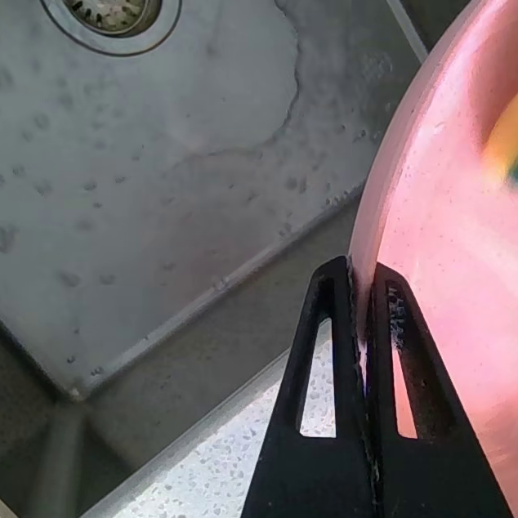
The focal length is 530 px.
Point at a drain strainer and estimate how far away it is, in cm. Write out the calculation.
Pixel: (119, 27)
Edge pixels: (60, 27), (172, 27)
Apparent span = 172 - 60 = 112 px
Real span: about 9.3 cm
Depth = focal length * real span / apparent span = 530 * 9.3 / 112 = 44.0 cm
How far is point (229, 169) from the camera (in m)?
0.488
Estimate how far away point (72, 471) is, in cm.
32.4
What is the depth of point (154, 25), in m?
0.464
